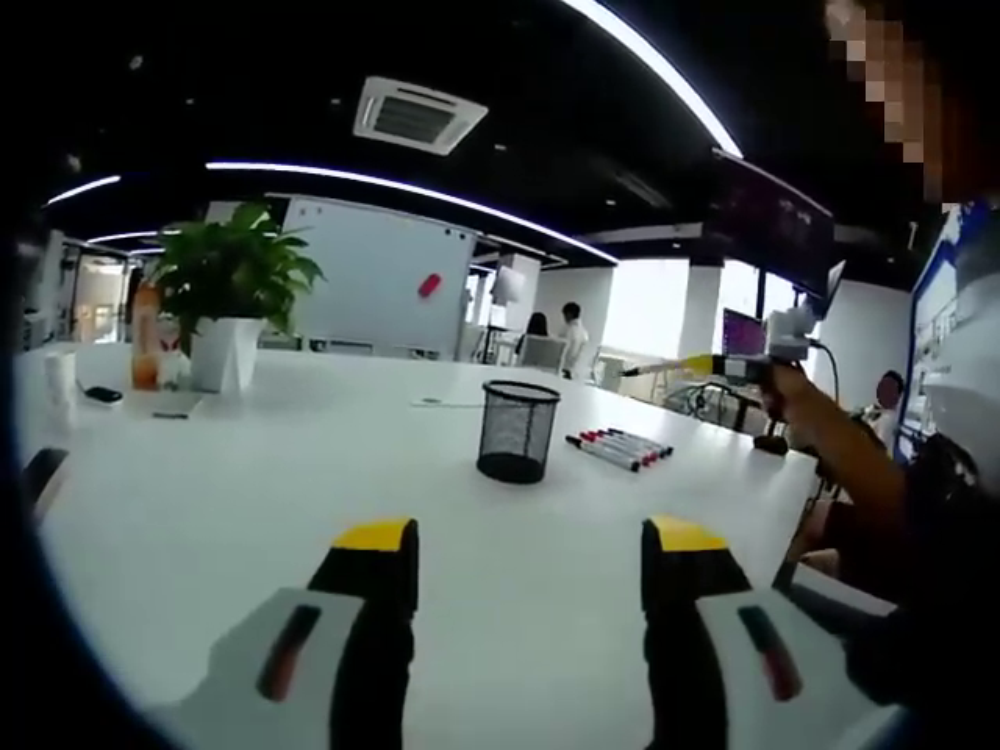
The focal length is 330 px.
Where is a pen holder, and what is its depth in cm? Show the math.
Position in the image: (519, 410)
Opposite edges: (481, 428), (551, 437)
Apparent size = √((551 - 481)² + (437 - 428)²) = 71 px
Real size ≈ 7.7 cm
Depth = focal length · real size / apparent size = 330 · 7.7 / 71 = 35.8 cm
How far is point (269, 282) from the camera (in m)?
0.415
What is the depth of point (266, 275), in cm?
40.8
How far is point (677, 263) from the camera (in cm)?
463.9
